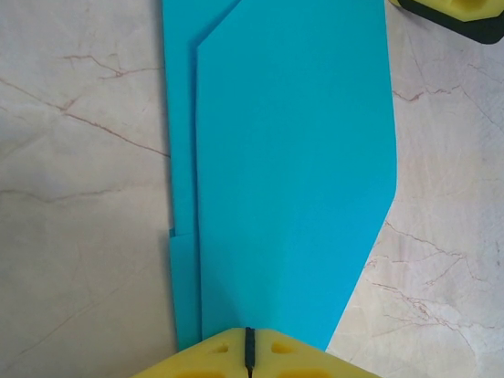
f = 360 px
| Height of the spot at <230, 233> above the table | 0 mm |
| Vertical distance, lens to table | 76 mm |
